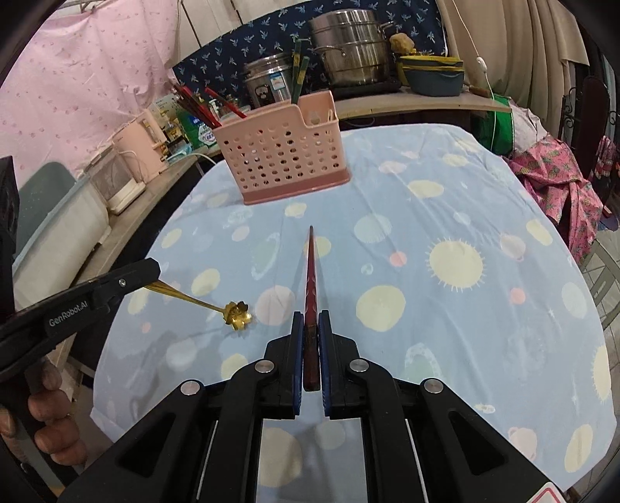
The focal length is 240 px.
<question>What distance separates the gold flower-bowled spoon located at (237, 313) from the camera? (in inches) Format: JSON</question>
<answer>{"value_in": 9.0}</answer>
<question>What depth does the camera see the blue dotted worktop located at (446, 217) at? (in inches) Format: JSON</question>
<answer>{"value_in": 10.1}</answer>
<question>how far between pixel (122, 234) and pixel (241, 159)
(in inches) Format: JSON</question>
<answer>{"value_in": 13.8}</answer>
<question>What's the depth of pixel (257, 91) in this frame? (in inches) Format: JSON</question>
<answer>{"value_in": 31.3}</answer>
